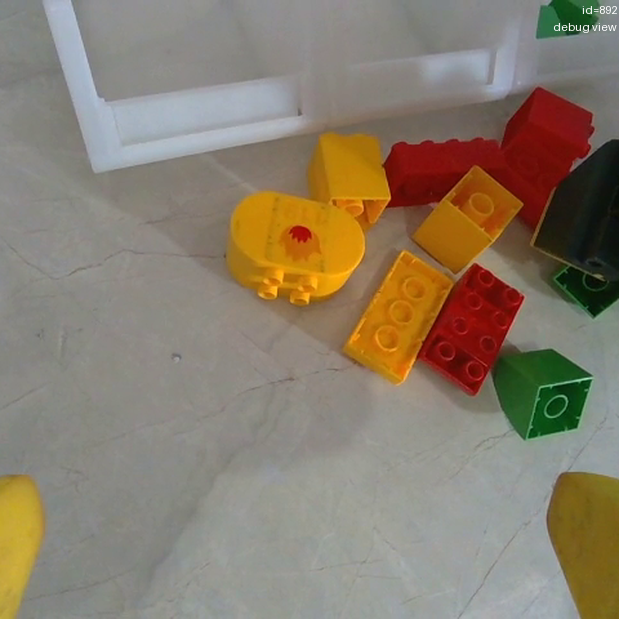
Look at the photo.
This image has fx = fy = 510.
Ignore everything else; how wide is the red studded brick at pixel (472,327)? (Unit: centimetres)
3.4
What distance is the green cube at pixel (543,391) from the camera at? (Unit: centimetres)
23.7
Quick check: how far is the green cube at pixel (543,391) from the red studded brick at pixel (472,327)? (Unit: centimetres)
4.4
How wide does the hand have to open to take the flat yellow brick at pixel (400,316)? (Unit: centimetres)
3.2
